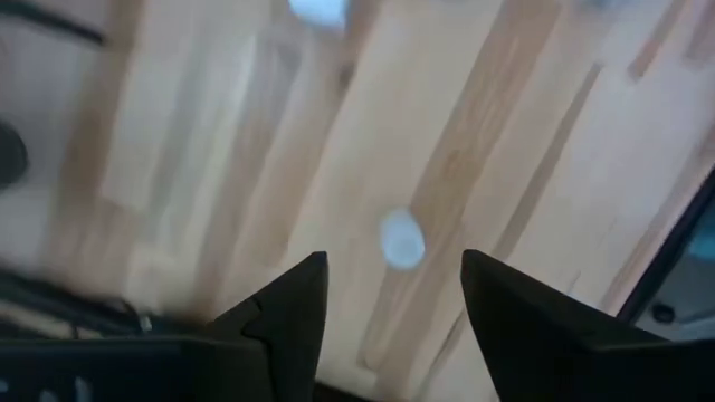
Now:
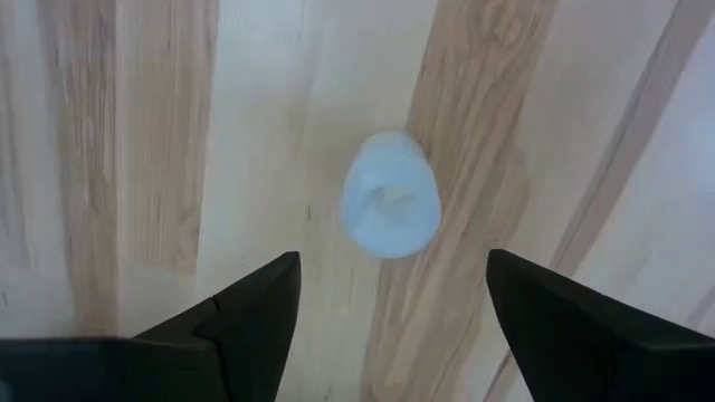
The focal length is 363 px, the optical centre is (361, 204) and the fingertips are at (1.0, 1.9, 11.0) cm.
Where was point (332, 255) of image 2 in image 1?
[361, 265]
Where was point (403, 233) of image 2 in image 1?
[405, 258]
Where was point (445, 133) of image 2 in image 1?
[427, 211]
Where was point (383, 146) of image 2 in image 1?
[398, 215]
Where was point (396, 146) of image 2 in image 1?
[404, 215]
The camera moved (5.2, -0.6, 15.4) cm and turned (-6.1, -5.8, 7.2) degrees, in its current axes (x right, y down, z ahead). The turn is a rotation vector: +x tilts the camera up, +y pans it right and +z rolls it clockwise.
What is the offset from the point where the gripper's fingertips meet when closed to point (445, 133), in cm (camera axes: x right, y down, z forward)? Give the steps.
Same point in image 1: (427, 211)
Lens distortion: small
Without the rotation = (427, 211) rotated by (6.1, 5.8, -7.2) degrees = (464, 161)
Shift in y = 161 - 133 = 28 px
Pixels from centre = 161 - 204 = -43 px
Depth = (focal length * move down - pixels from centre * move ahead) / shift = (363 * (-0.6) - (-43) * 15.4) / 28 = (-217.8 - (-662.2)) / 28 = 444.4 / 28 = 15.9 cm
Right of the camera = (x - centre x) * depth / focal length = (445 - 361) * 15.9 / 363 = 3.7 cm
Down from the camera = (y - centre y) * depth / focal length = (133 - 204) * 15.9 / 363 = -3.1 cm
Offset = (right, down, depth) - fingertips = (3.7, -3.1, 15.9) - (1.0, 1.9, 11.0) = (2.7, -5.0, 4.9) cm
Between the fingers? no
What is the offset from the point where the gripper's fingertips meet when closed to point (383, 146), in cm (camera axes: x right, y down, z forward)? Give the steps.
Same point in image 1: (398, 215)
Lens distortion: small
Without the rotation = (398, 215) rotated by (6.1, 5.8, -7.2) degrees = (434, 169)
Shift in x = 434 - 383 = 51 px
Pixels from centre = 434 - 361 = 73 px
Depth = (focal length * move right - pixels from centre * move ahead) / shift = (363 * 5.2 - 73 * 15.4) / 51 = (1887.6 - 1124.2) / 51 = 763.4 / 51 = 15.0 cm
Right of the camera = (x - centre x) * depth / focal length = (383 - 361) * 15.0 / 363 = 0.9 cm
Down from the camera = (y - centre y) * depth / focal length = (146 - 204) * 15.0 / 363 = -2.4 cm
Offset = (right, down, depth) - fingertips = (0.9, -2.4, 15.0) - (1.0, 1.9, 11.0) = (-0.1, -4.3, 4.0) cm
Between the fingers? no
